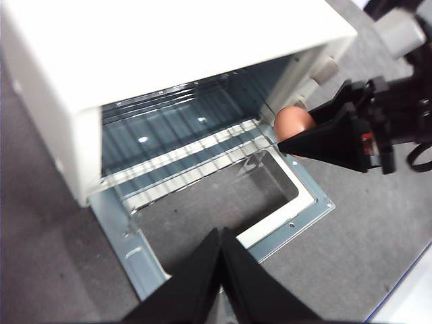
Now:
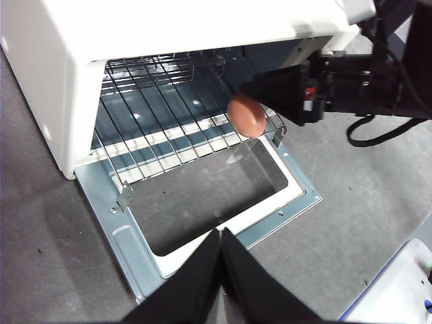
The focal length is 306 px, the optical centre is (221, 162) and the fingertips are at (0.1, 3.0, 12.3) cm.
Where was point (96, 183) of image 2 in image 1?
[108, 209]
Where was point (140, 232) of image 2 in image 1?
[152, 253]
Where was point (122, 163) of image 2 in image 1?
[132, 187]
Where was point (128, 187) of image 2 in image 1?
[136, 213]
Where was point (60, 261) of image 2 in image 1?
[80, 284]
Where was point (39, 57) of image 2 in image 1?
[43, 103]
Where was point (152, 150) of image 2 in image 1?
[160, 172]
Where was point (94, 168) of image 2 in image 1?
[106, 195]
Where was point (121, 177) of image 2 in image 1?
[132, 201]
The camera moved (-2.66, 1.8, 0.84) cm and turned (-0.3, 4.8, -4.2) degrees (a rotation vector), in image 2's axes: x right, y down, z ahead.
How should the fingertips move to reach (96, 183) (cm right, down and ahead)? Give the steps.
In image 1: (108, 209)
Lens distortion: small
Without the rotation = (108, 209) rotated by (0.3, -4.8, 4.2) degrees = (75, 199)
Shift in x = 75 - 96 = -21 px
Pixels from centre = 75 - 221 = -146 px
Depth = (focal length * move right - pixels from centre * move ahead) / shift = (306 * (-2.66) - (-146) * 0.84) / (-21) = (-813.96 - (-122.64)) / (-21) = -691.32 / (-21) = 32.9 cm
Right of the camera = (x - centre x) * depth / focal length = (96 - 221) * 32.9 / 306 = -13.4 cm
Down from the camera = (y - centre y) * depth / focal length = (183 - 162) * 32.9 / 306 = 2.3 cm
Offset = (right, down, depth) - fingertips = (-13.4, 2.3, 32.9) - (0.1, 3.0, 12.3) = (-13.5, -0.7, 20.6) cm
Would closing now pinch that exact spot? no
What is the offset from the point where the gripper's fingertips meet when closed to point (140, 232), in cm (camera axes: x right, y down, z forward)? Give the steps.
In image 1: (152, 253)
Lens distortion: small
Without the rotation = (152, 253) rotated by (0.3, -4.8, 4.2) degrees = (118, 247)
Shift in x = 118 - 140 = -22 px
Pixels from centre = 118 - 221 = -103 px
Depth = (focal length * move right - pixels from centre * move ahead) / shift = (306 * (-2.66) - (-103) * 0.84) / (-22) = (-813.96 - (-86.52)) / (-22) = -727.44 / (-22) = 33.1 cm
Right of the camera = (x - centre x) * depth / focal length = (140 - 221) * 33.1 / 306 = -8.8 cm
Down from the camera = (y - centre y) * depth / focal length = (232 - 162) * 33.1 / 306 = 7.6 cm
Offset = (right, down, depth) - fingertips = (-8.8, 7.6, 33.1) - (0.1, 3.0, 12.3) = (-8.9, 4.6, 20.8) cm
Would closing now pinch that exact spot? no
